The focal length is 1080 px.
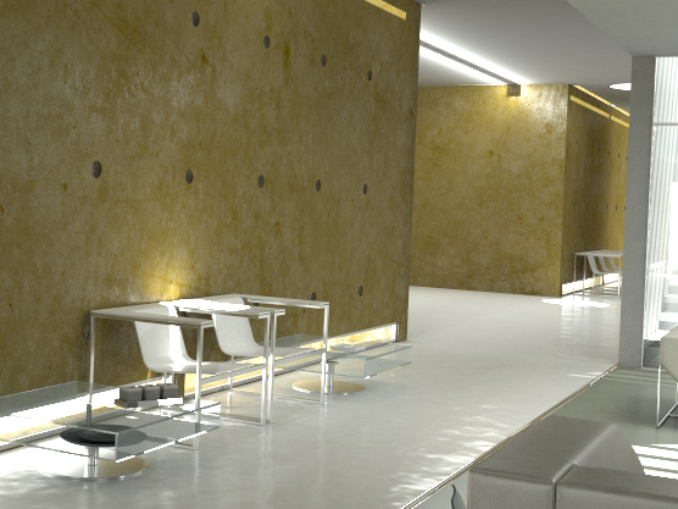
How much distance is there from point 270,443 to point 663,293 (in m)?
4.93

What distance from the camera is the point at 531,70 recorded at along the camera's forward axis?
1551cm

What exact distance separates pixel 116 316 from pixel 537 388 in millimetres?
3692

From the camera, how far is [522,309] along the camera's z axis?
14.8m

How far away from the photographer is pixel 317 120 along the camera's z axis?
28.1 ft

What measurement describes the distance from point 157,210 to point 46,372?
134cm

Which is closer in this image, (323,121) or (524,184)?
(323,121)

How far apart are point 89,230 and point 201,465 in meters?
1.47

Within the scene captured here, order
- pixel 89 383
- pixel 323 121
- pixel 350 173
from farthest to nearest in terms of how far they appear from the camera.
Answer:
pixel 350 173
pixel 323 121
pixel 89 383

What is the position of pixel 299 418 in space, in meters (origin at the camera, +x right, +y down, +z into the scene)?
(-0.25, 0.99, 6.65)

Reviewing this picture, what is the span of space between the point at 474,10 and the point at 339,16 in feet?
8.29

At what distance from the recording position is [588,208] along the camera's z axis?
18956 mm

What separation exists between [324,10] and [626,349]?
13.0 ft

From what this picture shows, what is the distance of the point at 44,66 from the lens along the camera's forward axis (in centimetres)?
543

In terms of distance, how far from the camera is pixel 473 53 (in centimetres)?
1396

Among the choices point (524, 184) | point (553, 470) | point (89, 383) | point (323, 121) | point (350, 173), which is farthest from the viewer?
point (524, 184)

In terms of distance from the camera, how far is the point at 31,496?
15.1ft

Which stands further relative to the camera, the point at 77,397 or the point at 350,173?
the point at 350,173

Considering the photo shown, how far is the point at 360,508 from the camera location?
4773 mm

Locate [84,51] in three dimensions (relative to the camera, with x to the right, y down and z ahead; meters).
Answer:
(-1.38, -1.10, 5.74)

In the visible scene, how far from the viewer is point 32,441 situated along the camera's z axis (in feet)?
15.9

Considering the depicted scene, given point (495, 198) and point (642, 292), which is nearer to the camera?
point (642, 292)

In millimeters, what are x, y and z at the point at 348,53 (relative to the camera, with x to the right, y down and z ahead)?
(76, -1688, 9063)
